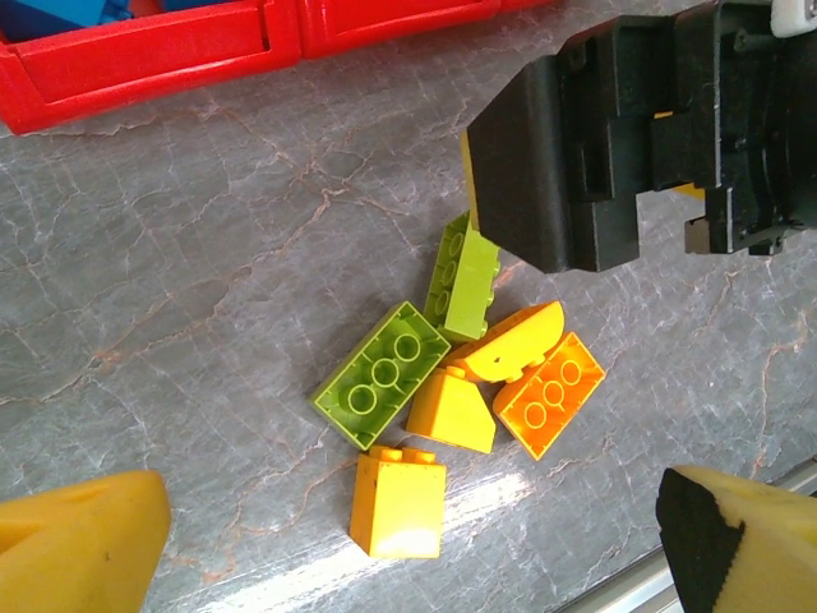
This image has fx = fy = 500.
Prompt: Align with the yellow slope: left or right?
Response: right

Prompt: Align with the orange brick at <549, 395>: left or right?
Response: right

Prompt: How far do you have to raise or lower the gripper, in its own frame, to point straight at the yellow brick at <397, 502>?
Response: down: 9.4 centimetres

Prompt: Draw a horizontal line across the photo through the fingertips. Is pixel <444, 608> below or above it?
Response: below

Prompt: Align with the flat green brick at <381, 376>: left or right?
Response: left

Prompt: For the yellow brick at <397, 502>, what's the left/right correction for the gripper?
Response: left: 0.4 centimetres

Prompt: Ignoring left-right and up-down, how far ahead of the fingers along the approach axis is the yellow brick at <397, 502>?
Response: 8.5 centimetres

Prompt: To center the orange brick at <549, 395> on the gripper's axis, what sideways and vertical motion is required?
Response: right: 7.5 centimetres, down: 8.6 centimetres

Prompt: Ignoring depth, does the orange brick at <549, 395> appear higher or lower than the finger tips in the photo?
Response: higher

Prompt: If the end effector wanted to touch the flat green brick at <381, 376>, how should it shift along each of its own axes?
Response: left: 1.3 centimetres, down: 6.0 centimetres, forward: 13.0 centimetres

